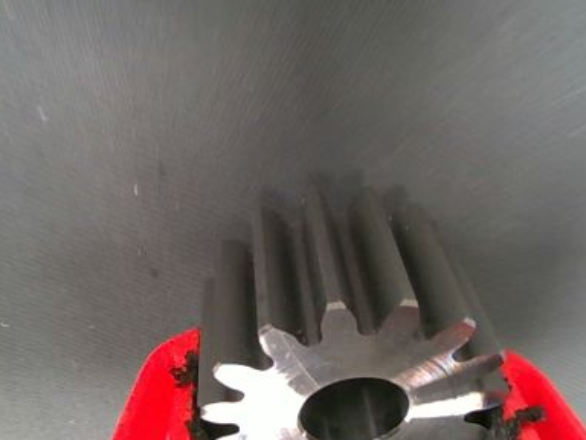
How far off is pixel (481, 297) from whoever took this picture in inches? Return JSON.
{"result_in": 4.6}
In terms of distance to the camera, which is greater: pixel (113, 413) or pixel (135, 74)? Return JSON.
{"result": "pixel (113, 413)"}
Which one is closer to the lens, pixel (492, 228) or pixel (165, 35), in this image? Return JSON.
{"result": "pixel (165, 35)"}
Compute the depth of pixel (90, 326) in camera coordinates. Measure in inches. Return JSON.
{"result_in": 4.3}
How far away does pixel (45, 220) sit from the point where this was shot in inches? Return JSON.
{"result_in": 3.7}
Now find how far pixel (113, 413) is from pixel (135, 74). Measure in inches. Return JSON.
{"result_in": 3.0}
